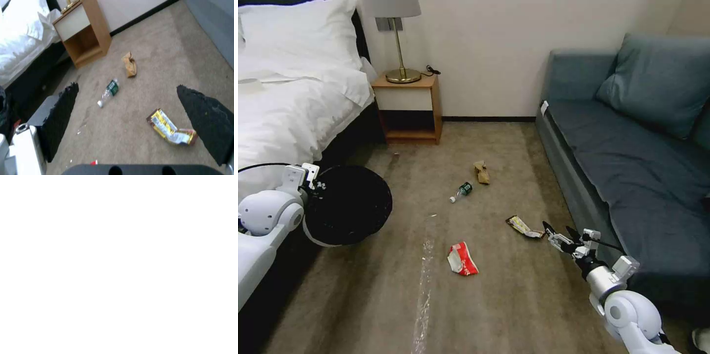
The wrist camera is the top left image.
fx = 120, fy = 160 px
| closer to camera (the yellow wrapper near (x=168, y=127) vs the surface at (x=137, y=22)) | the yellow wrapper near (x=168, y=127) |
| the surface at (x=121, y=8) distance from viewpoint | 135.0 centimetres |
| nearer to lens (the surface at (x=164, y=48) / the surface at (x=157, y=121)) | the surface at (x=157, y=121) |
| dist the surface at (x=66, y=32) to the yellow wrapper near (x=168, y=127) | 114.3 centimetres |
